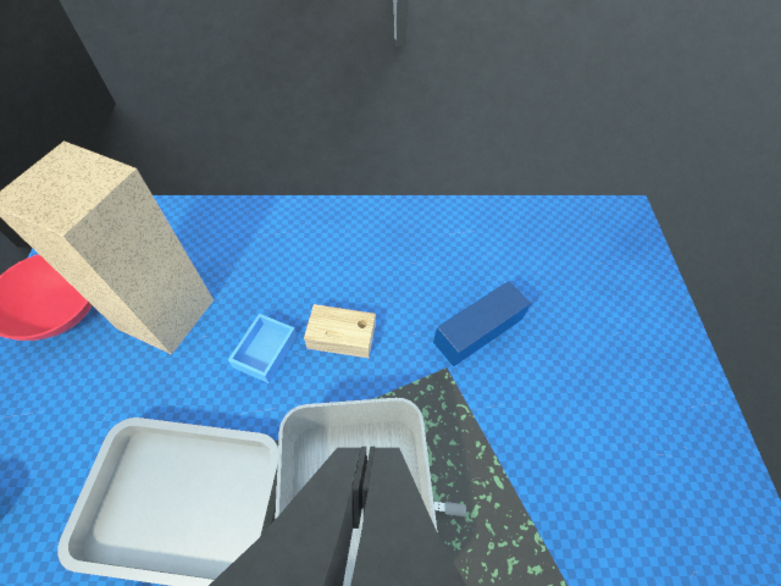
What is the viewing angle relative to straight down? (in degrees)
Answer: 32
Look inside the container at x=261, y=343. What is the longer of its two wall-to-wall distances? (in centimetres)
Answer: 6.3
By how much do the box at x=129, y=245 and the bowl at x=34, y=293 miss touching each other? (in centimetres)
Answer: 2.5
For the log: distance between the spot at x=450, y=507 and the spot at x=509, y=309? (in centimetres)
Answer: 24.1
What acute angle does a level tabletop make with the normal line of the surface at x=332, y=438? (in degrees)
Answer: 90
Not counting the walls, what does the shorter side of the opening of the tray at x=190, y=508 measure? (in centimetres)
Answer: 12.7
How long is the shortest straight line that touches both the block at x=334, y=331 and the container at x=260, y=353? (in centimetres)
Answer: 1.7
